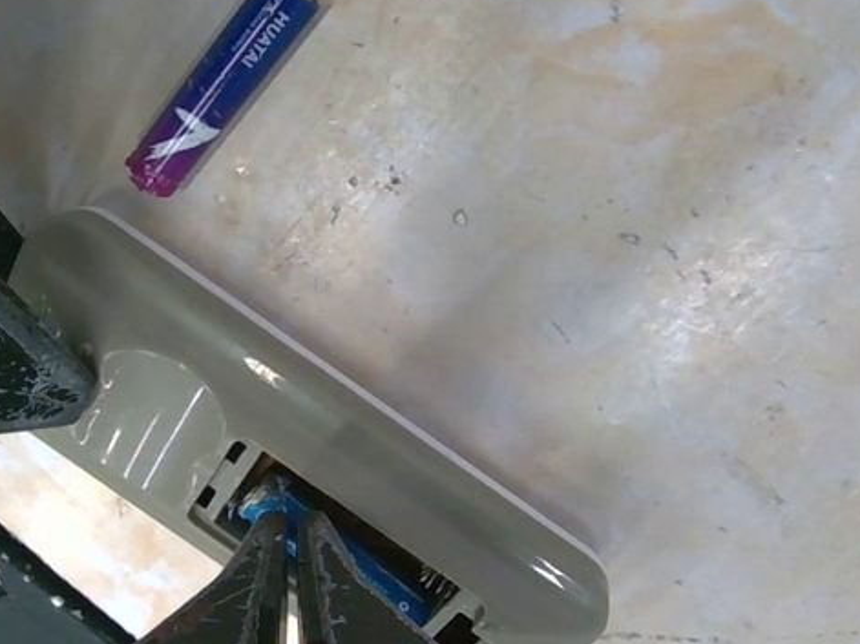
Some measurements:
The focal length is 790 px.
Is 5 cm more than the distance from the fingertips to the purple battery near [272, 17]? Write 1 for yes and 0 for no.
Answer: 0
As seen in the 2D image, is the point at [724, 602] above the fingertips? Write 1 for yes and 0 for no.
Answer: 0
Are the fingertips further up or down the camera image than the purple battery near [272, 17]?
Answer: down
